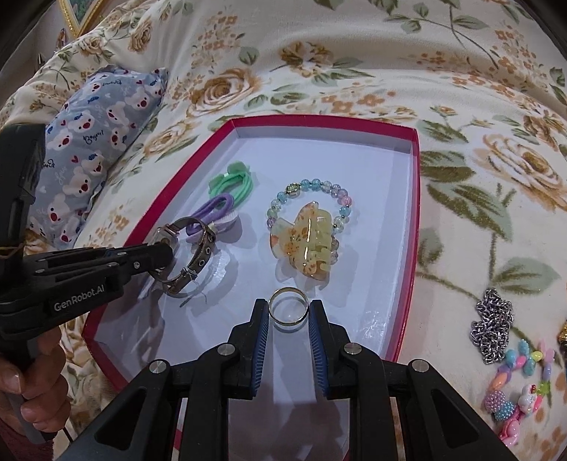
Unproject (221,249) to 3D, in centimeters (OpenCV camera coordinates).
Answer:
(-4.9, 1.4, 17.4)

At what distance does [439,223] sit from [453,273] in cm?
4.3

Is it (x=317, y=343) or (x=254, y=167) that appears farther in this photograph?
(x=254, y=167)

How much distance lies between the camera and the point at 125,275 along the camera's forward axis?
4.51 inches

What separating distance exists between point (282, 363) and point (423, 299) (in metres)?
0.093

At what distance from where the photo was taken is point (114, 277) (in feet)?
0.321

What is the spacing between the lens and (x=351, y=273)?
13.9 centimetres

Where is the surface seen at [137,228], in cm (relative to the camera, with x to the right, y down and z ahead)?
(-13.3, -0.4, 17.7)

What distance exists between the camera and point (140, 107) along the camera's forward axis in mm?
466

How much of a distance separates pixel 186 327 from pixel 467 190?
25.7 centimetres

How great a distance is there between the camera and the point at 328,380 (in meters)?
0.061

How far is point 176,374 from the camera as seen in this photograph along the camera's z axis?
0.200ft

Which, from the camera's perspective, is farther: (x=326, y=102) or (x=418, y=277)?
(x=326, y=102)

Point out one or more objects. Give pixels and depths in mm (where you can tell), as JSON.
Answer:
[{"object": "blue bear-print pillow", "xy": [96, 141]}, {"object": "gold ring", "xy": [288, 308]}, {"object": "silver chain", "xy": [492, 326]}, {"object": "colourful bead bracelet", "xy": [518, 393]}, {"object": "red-rimmed white tray", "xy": [416, 200], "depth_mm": 128}]

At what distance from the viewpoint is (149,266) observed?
0.146 meters

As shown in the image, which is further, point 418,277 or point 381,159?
point 381,159

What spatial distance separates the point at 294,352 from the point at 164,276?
0.386ft

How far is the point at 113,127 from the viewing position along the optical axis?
1.359 feet
